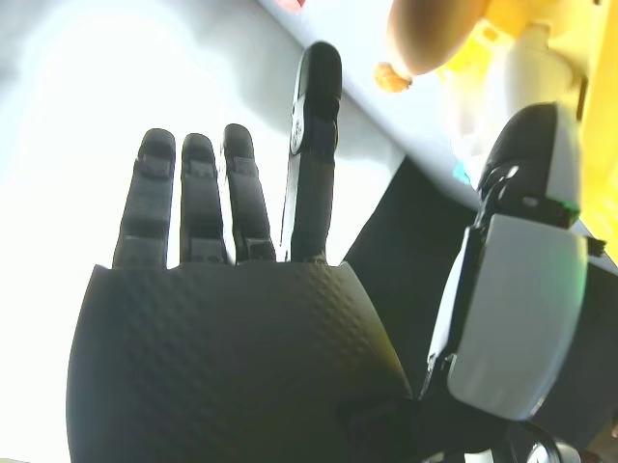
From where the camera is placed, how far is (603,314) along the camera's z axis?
54.8 centimetres

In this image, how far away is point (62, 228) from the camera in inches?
12.20

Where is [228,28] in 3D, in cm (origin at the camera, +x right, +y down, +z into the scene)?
(-9.1, -23.1, 32.4)

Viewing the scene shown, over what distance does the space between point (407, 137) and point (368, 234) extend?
24.1cm

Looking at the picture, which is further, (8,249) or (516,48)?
(8,249)

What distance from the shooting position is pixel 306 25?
32.2 cm

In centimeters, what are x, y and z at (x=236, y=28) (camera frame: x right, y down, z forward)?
(-8.4, -23.4, 32.9)

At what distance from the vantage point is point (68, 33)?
0.853ft

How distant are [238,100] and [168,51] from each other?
86 millimetres

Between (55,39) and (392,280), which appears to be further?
(392,280)

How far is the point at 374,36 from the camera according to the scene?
0.26 meters

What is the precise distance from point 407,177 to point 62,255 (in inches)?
23.89

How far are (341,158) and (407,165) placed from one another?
0.20 meters

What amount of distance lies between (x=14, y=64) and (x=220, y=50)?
0.611 ft

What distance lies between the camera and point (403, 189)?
667mm

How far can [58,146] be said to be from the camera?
0.940ft

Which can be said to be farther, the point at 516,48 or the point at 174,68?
the point at 174,68

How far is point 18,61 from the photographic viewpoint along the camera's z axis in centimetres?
25.2

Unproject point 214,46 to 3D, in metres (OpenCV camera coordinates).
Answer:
(-0.105, -0.210, 0.323)

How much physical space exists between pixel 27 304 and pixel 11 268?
0.04 metres

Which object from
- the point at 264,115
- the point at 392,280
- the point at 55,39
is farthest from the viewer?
the point at 392,280

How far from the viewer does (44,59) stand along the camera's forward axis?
0.26 m

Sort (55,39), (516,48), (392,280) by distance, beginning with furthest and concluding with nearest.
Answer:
(392,280), (55,39), (516,48)
